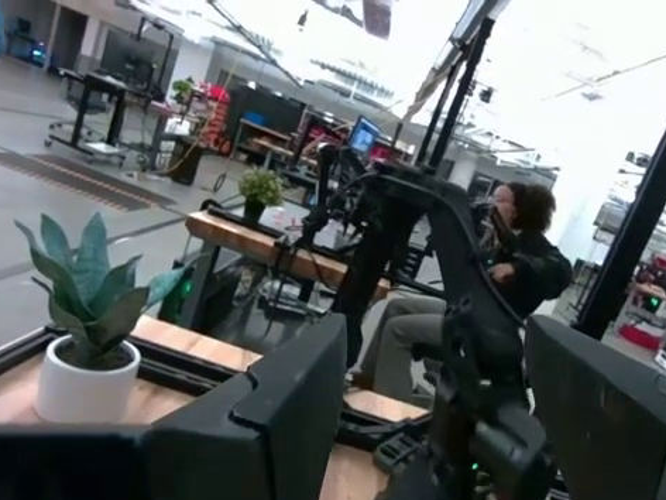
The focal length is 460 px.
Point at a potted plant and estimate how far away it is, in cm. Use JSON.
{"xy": [260, 182], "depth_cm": 193.1}
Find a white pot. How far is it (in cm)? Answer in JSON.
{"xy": [83, 396], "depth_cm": 53.5}
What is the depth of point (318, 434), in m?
0.076
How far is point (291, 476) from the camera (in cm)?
6.4
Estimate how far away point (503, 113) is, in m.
4.907
